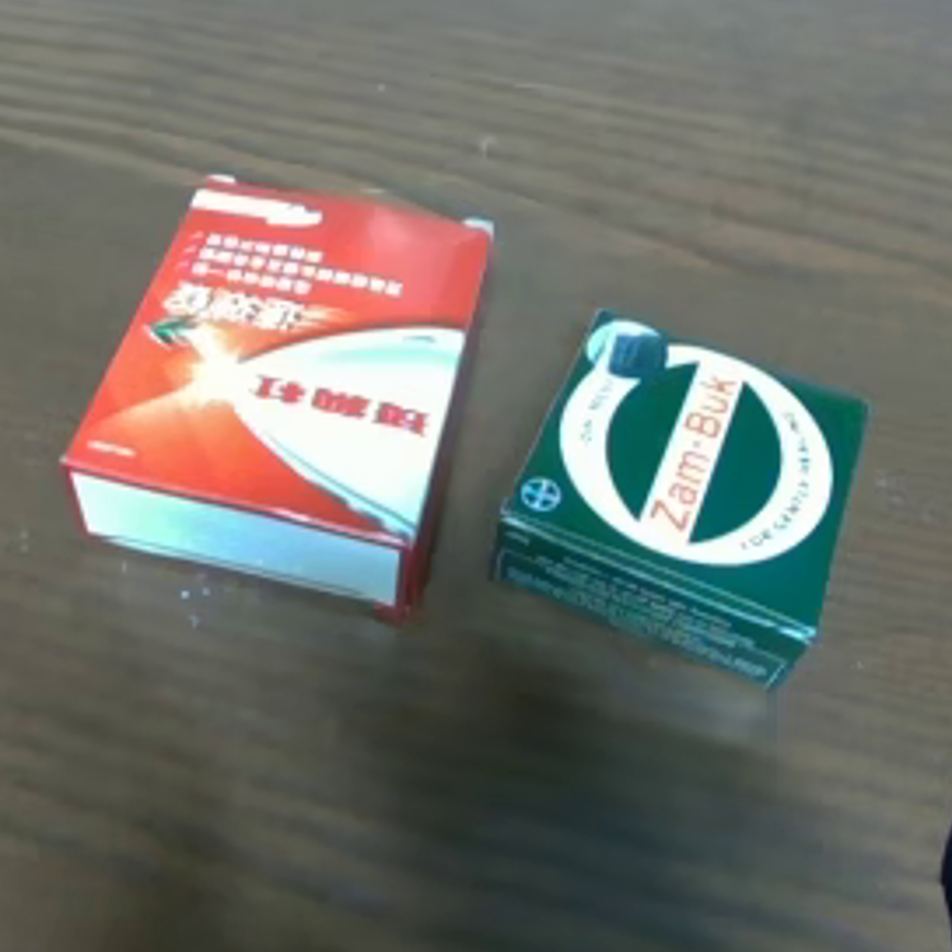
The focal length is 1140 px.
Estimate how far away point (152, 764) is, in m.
0.215
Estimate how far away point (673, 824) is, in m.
0.212
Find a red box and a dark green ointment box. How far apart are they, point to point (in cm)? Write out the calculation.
Red box: at (253, 467), depth ≈ 22.1 cm
Dark green ointment box: at (680, 491), depth ≈ 22.6 cm
Offset in the image plane ≈ 8.4 cm
Depth offset = 22.6 - 22.1 = 0.5 cm
Distance = √(offset in the image plane² + depth offset²) = √(8.4² + 0.5²) = 8.4 cm
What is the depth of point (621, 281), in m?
0.299
